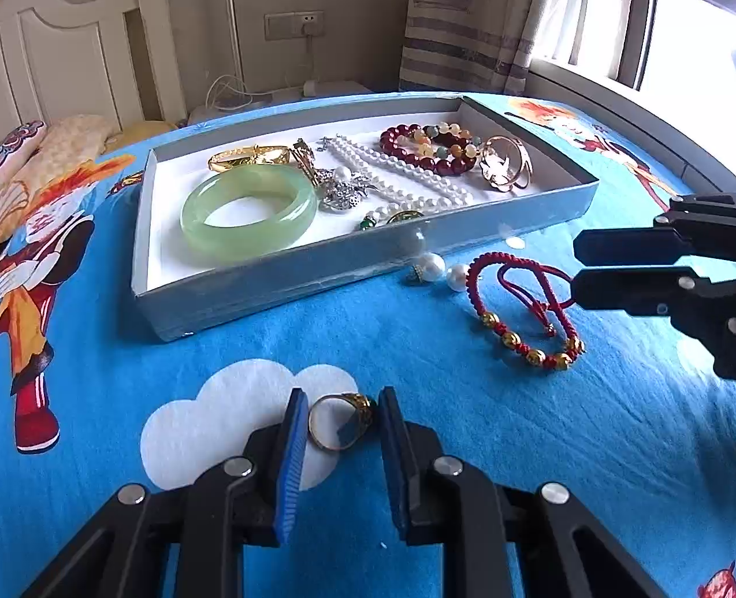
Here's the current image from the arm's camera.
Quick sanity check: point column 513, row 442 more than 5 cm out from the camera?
yep
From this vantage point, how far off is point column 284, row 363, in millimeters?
roughly 141 mm
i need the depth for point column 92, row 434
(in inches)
roughly 4.3 in
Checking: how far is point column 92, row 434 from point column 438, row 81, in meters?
roughly 0.925 m
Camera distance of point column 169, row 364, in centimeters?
roughly 13.6 cm
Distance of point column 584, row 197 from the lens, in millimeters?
roughly 211 mm
